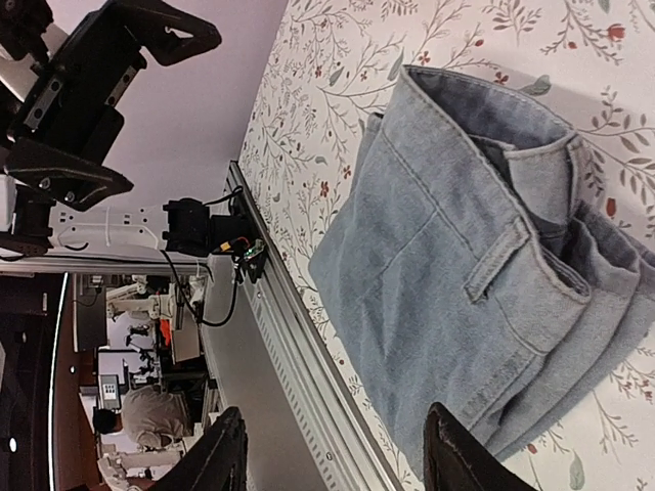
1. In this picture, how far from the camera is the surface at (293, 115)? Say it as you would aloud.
Forty-seven centimetres.
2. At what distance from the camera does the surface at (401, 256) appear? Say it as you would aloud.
Twenty-one centimetres.
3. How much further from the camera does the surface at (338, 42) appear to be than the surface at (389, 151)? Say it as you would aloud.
Seventeen centimetres.
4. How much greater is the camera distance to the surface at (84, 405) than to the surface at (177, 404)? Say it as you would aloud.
Forty-nine centimetres.
